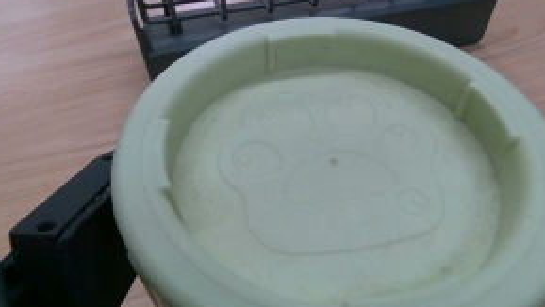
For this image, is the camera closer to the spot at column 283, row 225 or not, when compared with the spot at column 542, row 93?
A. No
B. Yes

B.

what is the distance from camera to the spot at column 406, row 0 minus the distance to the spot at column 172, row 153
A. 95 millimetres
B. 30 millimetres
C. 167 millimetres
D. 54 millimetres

C.

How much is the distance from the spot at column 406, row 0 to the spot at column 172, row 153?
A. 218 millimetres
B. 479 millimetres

A.

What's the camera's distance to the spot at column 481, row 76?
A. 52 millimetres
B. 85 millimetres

B.

